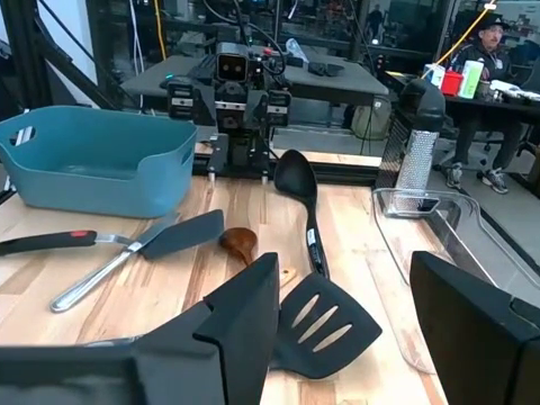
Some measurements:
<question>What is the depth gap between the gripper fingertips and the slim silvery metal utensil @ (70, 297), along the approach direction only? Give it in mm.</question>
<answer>approximately 261 mm</answer>
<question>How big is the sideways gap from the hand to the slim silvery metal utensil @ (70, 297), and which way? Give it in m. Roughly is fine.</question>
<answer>left: 0.30 m</answer>
